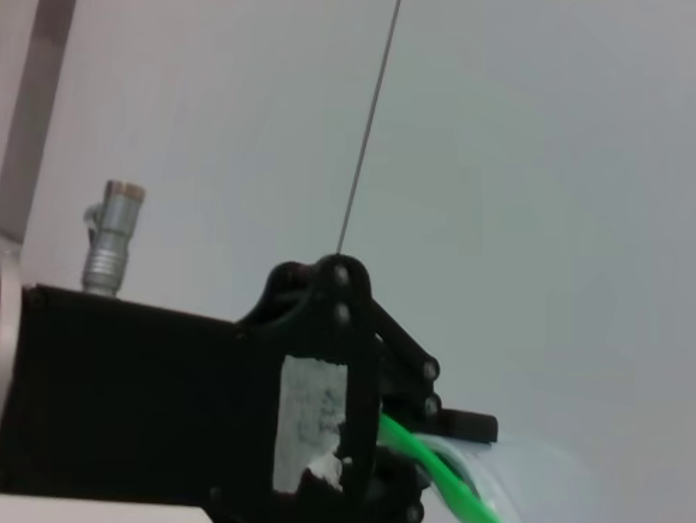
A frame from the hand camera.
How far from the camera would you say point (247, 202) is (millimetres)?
652
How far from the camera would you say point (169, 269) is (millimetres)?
706
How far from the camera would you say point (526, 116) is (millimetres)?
492
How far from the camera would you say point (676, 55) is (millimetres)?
436
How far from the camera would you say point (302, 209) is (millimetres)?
614
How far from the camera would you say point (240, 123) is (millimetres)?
662
